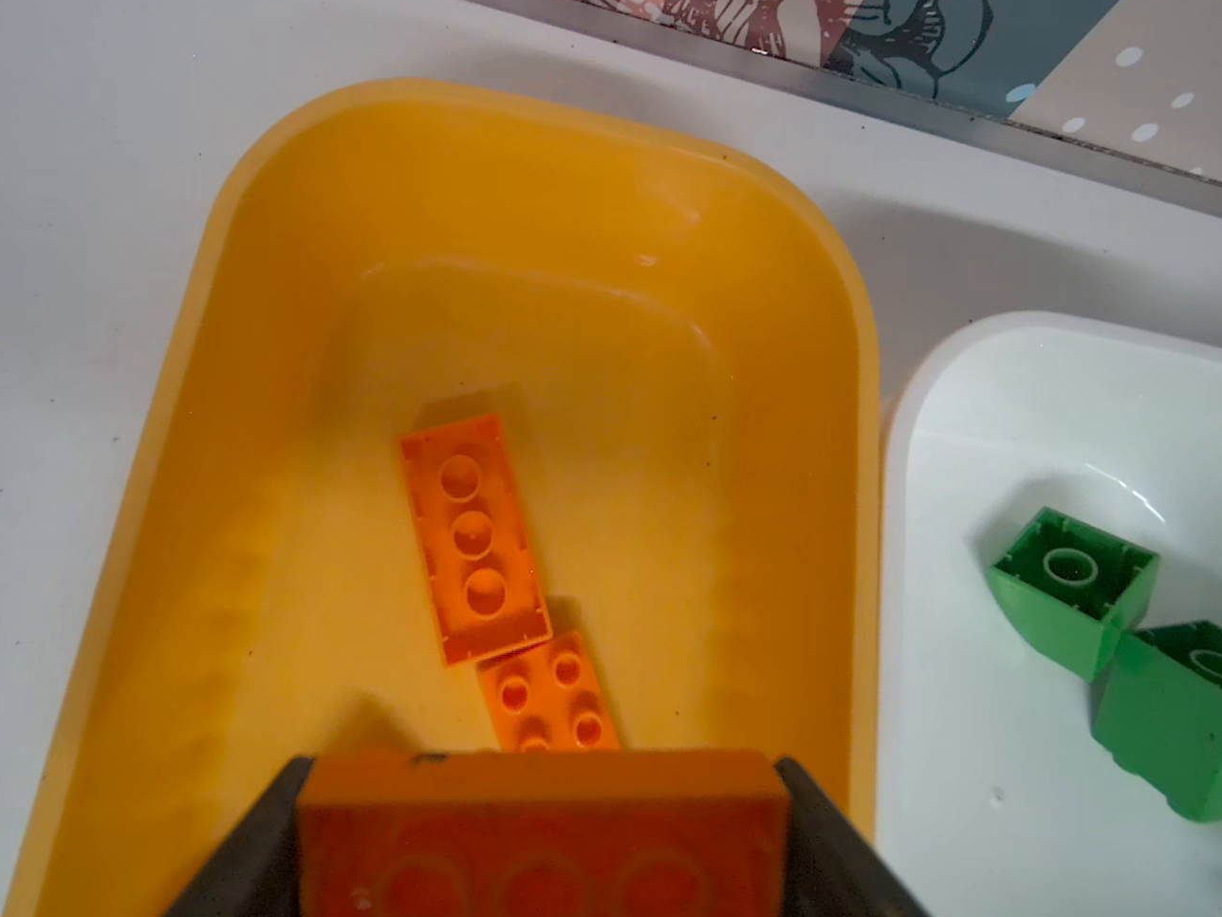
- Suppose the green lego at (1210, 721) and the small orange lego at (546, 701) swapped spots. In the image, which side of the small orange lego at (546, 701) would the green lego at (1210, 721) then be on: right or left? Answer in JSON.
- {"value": "left"}
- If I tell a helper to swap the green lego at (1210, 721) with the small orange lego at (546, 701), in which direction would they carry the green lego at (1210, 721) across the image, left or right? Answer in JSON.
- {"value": "left"}
